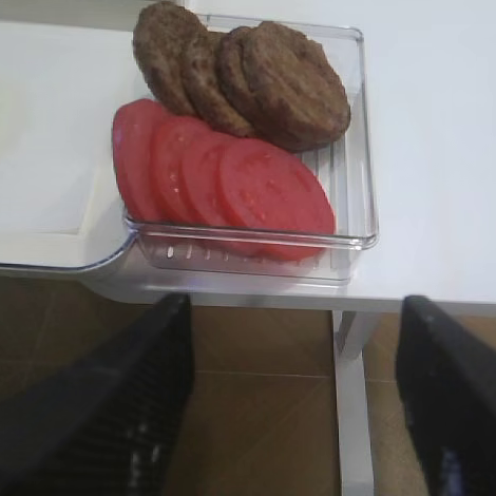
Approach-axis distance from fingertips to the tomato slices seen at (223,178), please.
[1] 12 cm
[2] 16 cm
2
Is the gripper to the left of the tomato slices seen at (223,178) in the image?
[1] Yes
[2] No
2
